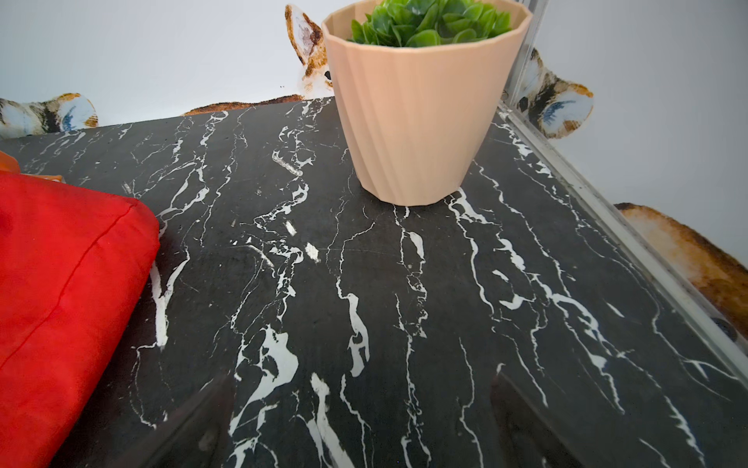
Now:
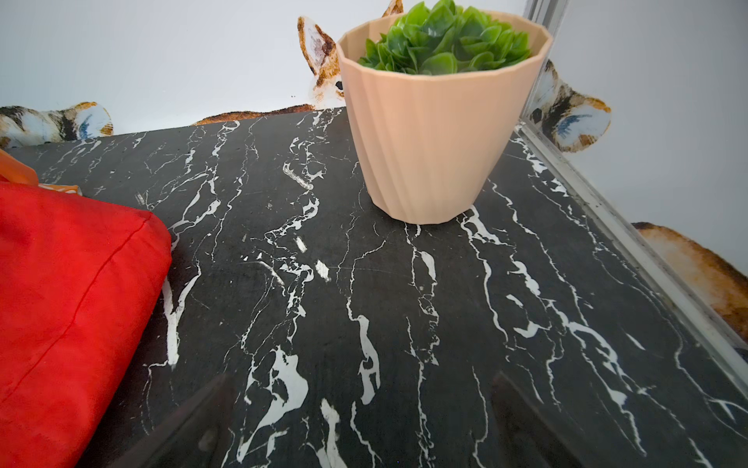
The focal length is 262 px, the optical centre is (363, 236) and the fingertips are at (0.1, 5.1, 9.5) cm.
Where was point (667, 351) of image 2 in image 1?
[645, 318]
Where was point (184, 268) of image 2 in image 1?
[172, 254]
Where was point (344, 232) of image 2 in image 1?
[334, 215]
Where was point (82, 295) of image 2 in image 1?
[67, 278]
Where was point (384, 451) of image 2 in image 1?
[374, 420]
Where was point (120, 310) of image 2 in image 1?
[107, 293]
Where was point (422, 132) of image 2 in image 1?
[407, 107]
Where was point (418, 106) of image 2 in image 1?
[402, 80]
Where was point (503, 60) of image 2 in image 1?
[485, 37]
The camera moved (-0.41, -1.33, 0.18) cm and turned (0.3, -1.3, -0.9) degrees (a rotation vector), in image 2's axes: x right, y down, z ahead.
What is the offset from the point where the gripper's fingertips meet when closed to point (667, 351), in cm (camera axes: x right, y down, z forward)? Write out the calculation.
Same point in image 1: (645, 318)
Lens distortion: small, but non-square pixels can throw off triangulation
Estimated depth ≈ 15.8 cm
Right of the camera ≈ 18.4 cm
Down from the camera ≈ 6.4 cm
From the fingertips = (right, down, depth) - fingertips = (18.4, 6.4, 15.8) - (0.1, 5.1, 9.5) = (18.3, 1.3, 6.3) cm
Would the fingertips close on that exact spot? no
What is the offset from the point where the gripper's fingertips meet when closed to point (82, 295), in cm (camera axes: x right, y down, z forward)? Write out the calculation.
Same point in image 1: (67, 278)
Lens distortion: small
With the camera's turn undone = (67, 278) rotated by (-0.3, 1.3, 0.9) degrees = (79, 274)
Disparity in y = 274 - 295 = -21 px
Pixels from centre = 274 - 236 = 38 px
Depth = (focal length * move down - pixels from centre * move ahead) / disparity = (262 * (-1.33) - 38 * 0.18) / (-21) = (-348.46 - 6.84) / (-21) = -355.3 / (-21) = 16.9 cm
Right of the camera ≈ -18.2 cm
Down from the camera ≈ 3.5 cm
From the fingertips = (right, down, depth) - fingertips = (-18.2, 3.5, 16.9) - (0.1, 5.1, 9.5) = (-18.3, -1.6, 7.4) cm
Would the fingertips close on that exact spot? no
